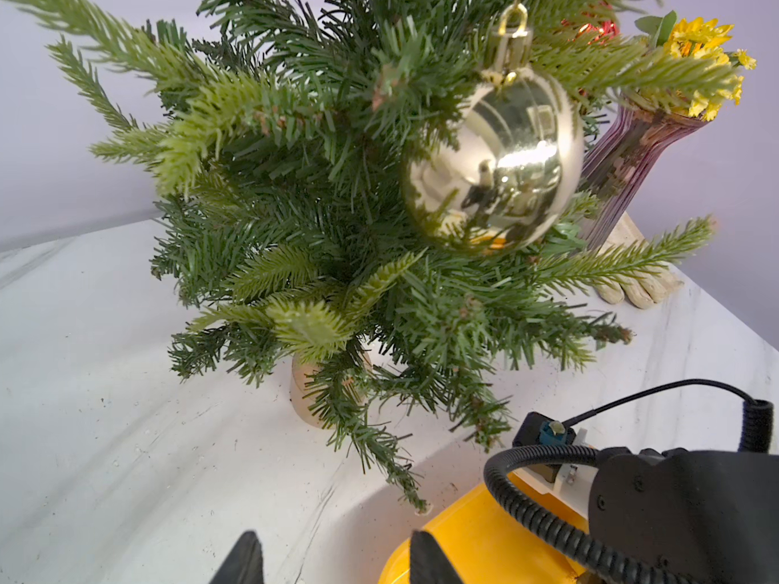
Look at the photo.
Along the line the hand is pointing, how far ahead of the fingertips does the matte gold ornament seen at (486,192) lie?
around 6.3 centimetres
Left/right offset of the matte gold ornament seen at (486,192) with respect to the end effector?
right 4.4 centimetres
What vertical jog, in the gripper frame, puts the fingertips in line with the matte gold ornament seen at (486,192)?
up 7.1 centimetres
